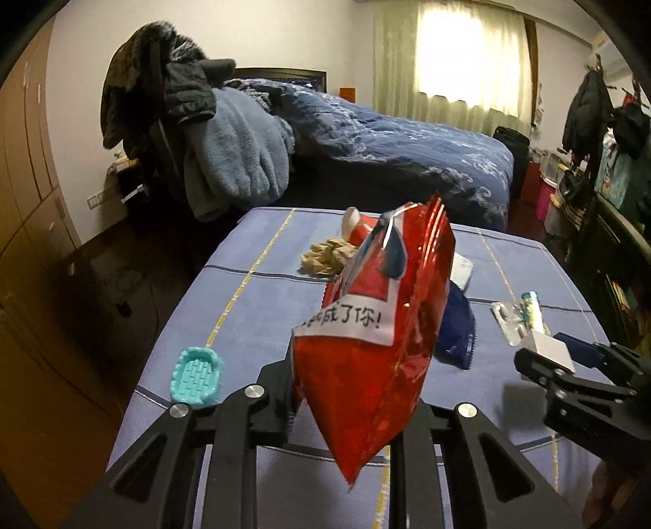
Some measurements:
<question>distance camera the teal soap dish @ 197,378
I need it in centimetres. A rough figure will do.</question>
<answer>Estimated at 17 cm.</answer>
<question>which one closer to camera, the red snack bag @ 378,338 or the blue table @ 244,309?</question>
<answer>It looks like the red snack bag is nearer.</answer>
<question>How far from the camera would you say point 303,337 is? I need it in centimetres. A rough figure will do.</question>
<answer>Around 7 cm.</answer>
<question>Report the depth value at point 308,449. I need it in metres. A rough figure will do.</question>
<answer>That's 0.14 m.</answer>
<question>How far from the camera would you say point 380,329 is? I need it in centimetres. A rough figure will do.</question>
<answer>The camera is 6 cm from point 380,329.</answer>
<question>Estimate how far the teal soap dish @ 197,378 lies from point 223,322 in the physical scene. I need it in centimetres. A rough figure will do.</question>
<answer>It comes to 6 cm.</answer>
